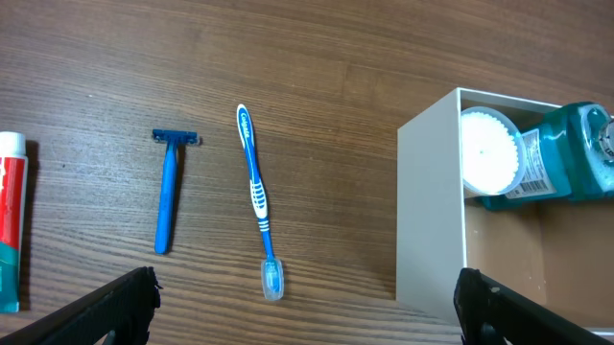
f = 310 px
Answer: to be horizontally centred in the photo, the blue razor seen at (169, 195) moves right.
As seen in the photo, from the gripper the blue toothbrush seen at (256, 199) is off to the left.
